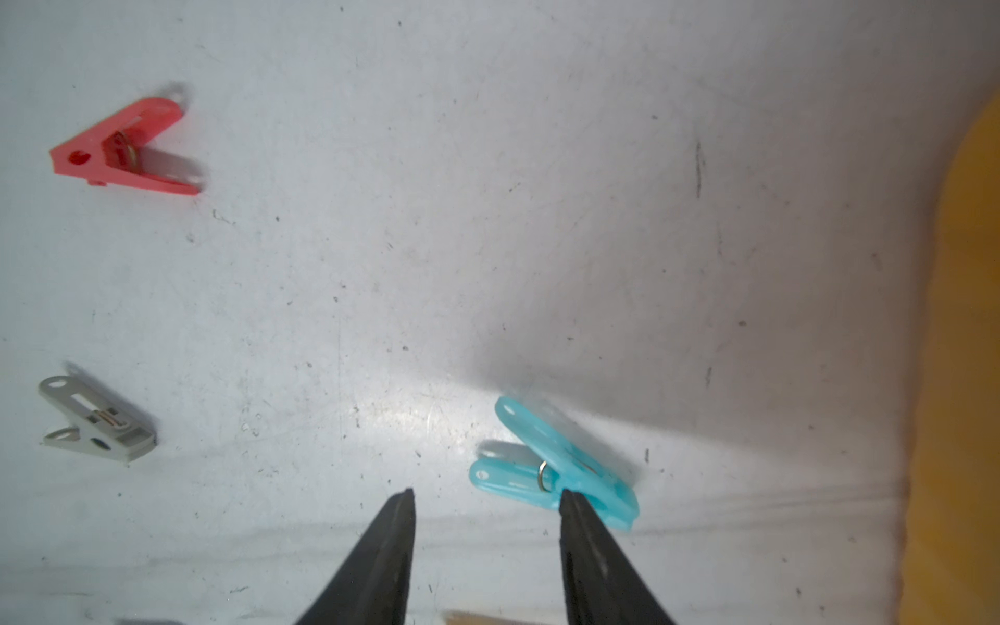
[request] Measure the gap from the fingertips to the teal clothespin at (563,472).
A. 1.5 centimeters
B. 3.3 centimeters
C. 0.7 centimeters
[reply] B
